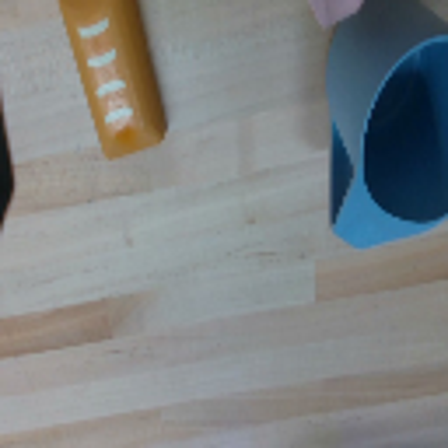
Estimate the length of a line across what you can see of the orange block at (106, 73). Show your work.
Actual span ≈ 4.9 cm
Edges: (81, 81), (151, 61)
Apparent span = √((151 - 81)² + (81 - 61)²) = 73 px
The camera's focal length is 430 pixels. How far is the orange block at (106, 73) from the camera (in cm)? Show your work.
Distance from the camera = focal length · actual span / apparent span = 430 · 4.9 / 73 = 28.9 cm
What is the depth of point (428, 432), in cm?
45.9
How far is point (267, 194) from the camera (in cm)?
35.5
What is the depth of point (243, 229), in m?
0.37
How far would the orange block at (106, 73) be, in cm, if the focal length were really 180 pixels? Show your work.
Distance from the camera = focal length · actual span / apparent span = 180 · 4.9 / 73 = 12.1 cm
